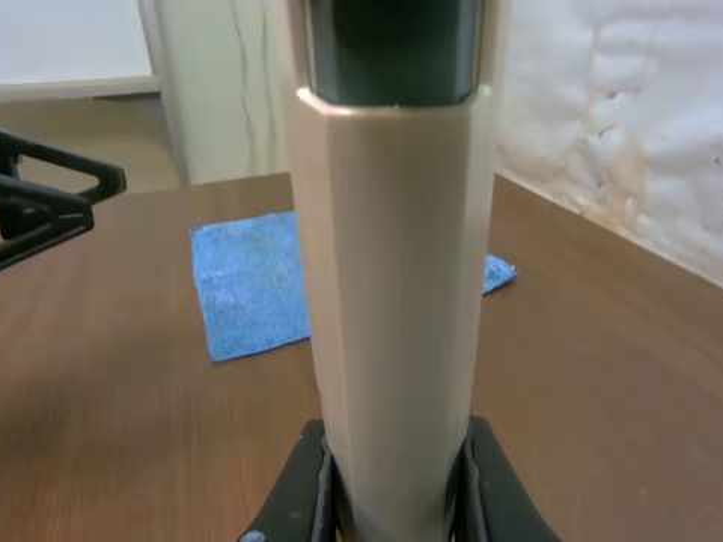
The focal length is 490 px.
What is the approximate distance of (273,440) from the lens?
0.342m

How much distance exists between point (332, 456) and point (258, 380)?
33.4 cm

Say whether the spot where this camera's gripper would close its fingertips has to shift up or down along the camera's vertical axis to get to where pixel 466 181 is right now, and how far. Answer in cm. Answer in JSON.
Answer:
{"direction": "up", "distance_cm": 4.1}

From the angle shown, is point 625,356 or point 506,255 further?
point 506,255

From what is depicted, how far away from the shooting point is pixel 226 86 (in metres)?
1.433

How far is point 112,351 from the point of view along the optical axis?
0.445 m

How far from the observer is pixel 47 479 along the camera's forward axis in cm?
32.7

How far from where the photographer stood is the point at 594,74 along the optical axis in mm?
596

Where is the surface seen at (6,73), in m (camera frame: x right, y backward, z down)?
(-0.819, -1.194, -0.459)

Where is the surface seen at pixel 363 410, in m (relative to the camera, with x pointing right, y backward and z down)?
(0.000, -0.067, 0.019)

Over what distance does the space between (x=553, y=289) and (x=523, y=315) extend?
6.0cm

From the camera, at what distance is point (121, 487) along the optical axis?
1.043 ft

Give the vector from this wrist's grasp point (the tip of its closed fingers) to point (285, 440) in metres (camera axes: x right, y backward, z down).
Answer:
(-0.058, -0.242, 0.085)

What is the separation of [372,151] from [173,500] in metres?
0.318

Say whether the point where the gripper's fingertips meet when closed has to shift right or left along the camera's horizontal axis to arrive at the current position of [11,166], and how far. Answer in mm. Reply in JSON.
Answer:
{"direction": "left", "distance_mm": 210}

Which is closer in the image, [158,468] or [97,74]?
[158,468]

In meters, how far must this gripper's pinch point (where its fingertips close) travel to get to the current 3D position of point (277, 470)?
0.249

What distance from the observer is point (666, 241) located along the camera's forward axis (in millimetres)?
538

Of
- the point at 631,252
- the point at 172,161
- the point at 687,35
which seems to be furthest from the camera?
the point at 172,161

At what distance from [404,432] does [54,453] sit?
0.365m

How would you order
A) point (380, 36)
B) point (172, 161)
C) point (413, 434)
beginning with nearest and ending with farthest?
point (380, 36)
point (413, 434)
point (172, 161)

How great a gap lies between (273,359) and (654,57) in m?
0.508

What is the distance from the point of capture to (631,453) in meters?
0.311

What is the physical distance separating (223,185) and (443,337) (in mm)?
829

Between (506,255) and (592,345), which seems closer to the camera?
(592,345)

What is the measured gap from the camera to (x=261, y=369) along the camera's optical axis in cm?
41.0

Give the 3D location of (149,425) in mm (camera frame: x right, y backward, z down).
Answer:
(-152, -364, 111)
